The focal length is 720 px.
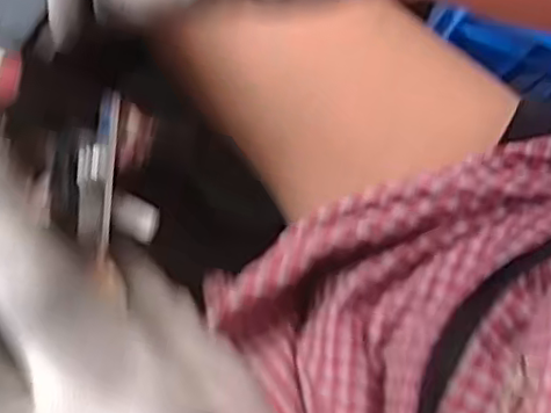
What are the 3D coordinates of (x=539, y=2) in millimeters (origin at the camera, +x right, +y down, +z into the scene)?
(121, -94, 333)

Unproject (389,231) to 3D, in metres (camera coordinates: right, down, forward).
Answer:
(0.063, 0.013, 0.413)

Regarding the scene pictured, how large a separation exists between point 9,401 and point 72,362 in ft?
0.049

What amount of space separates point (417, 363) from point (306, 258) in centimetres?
7.9

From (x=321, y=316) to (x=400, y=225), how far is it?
67 millimetres

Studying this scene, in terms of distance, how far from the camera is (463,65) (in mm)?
476

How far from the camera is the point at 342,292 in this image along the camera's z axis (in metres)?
0.413

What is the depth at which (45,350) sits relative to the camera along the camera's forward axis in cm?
15.5

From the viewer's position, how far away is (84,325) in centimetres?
15.8

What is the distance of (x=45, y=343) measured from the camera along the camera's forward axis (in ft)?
0.509

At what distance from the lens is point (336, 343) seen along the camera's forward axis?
1.319ft

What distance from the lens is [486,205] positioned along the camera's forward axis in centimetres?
42.3

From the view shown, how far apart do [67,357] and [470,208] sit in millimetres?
312

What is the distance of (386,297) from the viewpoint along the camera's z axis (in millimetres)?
422

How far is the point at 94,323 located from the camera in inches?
6.28

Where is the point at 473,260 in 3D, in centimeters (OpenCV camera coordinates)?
(10.7, 2.8, 40.7)
